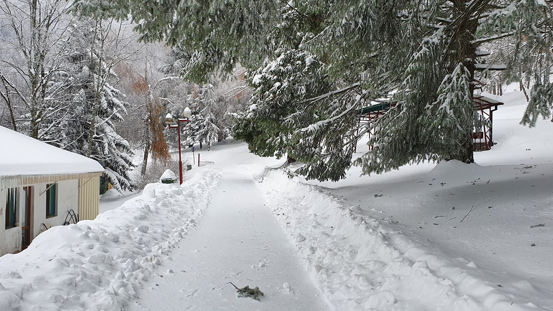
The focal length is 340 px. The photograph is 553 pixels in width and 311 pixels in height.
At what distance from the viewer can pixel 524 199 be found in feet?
19.3

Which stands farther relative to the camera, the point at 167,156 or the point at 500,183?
the point at 167,156

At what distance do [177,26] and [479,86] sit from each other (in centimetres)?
927

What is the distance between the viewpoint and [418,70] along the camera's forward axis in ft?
18.9

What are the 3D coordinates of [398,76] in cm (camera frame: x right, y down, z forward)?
(257, -166, 715)

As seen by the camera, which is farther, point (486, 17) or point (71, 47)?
point (71, 47)

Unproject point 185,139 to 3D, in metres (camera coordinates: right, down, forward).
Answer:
(-11.73, -2.01, 43.23)

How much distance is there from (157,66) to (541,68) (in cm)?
2627

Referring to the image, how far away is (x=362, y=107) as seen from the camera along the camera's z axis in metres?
9.76

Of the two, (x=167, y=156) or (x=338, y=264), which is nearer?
(x=338, y=264)

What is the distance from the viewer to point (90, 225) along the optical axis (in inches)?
220

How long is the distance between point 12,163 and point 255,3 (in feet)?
18.2

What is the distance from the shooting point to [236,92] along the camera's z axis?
3156 centimetres

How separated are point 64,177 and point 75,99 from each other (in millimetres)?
9221

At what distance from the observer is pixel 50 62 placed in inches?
562

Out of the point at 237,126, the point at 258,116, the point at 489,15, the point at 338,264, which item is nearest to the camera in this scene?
the point at 338,264

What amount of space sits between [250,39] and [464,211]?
192 inches

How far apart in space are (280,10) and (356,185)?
624 centimetres

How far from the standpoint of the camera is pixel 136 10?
17.4 ft

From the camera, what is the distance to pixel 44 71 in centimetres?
1451

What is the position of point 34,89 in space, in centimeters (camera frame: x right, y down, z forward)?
(-1013, -276, 1400)

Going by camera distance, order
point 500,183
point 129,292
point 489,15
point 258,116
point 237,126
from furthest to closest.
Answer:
1. point 237,126
2. point 258,116
3. point 500,183
4. point 489,15
5. point 129,292

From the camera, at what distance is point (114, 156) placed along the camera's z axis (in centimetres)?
1793
